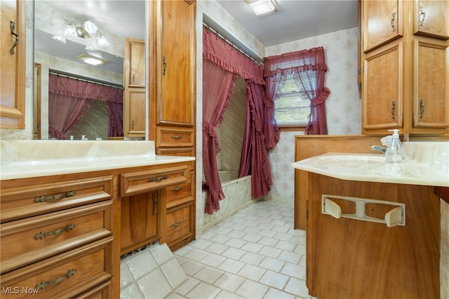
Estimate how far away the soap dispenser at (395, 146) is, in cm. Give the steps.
Edge pixels: (395, 128), (395, 163)
Physical size ≈ 20.5 cm
Size in pixels = 163 - 128 = 35 px
Focal length ≈ 220 px
Distance from the camera = focal length × physical size / size in pixels = 220 × 20.5 / 35 = 128.9 cm
